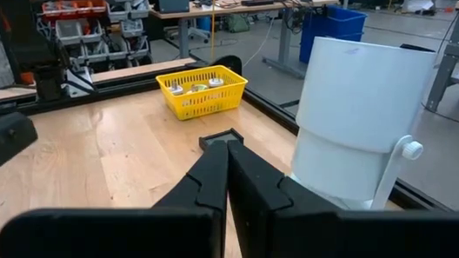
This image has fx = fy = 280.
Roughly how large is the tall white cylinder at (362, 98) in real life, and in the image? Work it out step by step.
True size ≈ 15.2 cm
Endpoints: (338, 198), (376, 44)
Size in pixels = √((376 − 338)² + (198 − 44)²) = 159 px
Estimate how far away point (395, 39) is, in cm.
356.8
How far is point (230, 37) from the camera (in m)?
4.165
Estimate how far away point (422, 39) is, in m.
3.515
